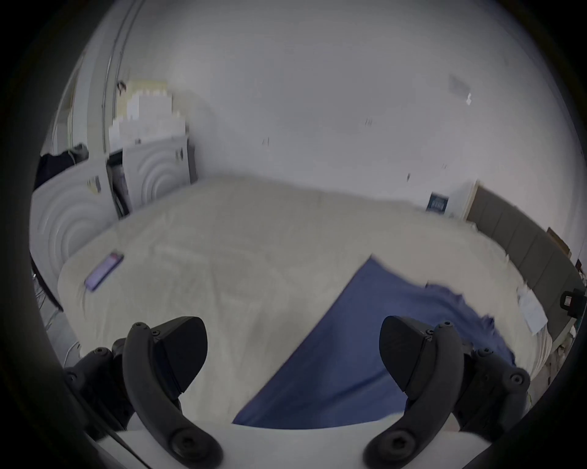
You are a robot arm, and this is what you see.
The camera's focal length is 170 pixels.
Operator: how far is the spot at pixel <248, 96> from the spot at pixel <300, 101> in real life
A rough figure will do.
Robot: 27 centimeters or so.
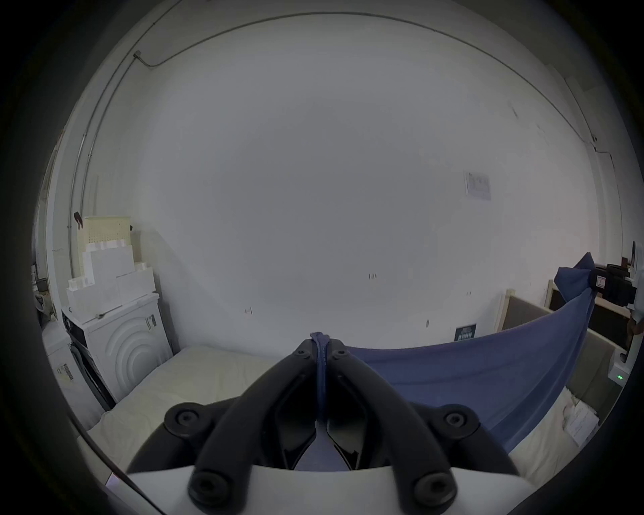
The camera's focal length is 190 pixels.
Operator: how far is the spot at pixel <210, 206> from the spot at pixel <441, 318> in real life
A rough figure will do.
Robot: 142 centimeters or so.
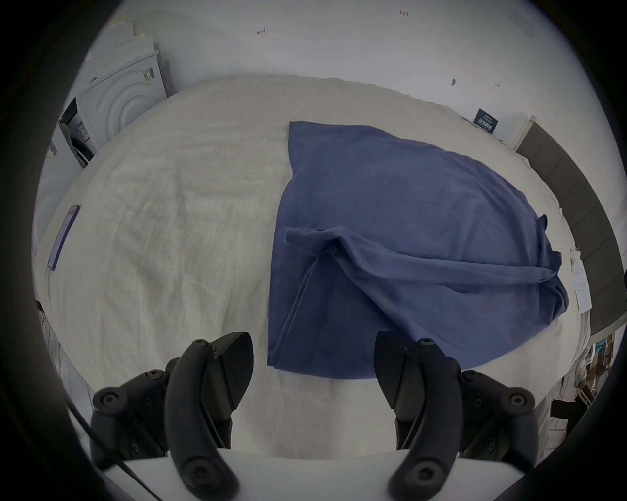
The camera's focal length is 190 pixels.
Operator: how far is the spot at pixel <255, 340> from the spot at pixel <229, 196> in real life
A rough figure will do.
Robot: 15 centimeters or so.
